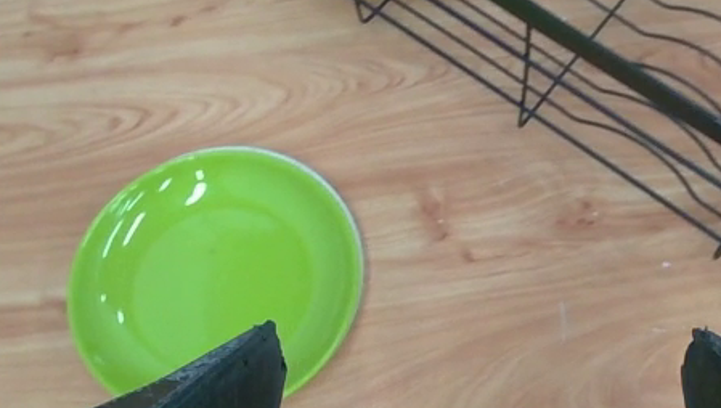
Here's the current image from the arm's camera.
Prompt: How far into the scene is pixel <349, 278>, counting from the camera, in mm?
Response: 385 millimeters.

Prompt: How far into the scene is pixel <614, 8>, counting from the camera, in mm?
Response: 434 millimeters.

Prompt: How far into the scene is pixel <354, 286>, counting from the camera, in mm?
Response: 381 millimeters.

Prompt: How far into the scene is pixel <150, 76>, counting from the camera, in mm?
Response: 465 millimeters.

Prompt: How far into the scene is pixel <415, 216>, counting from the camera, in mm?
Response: 411 millimeters.

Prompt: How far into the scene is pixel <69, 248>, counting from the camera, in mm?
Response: 429 millimeters.

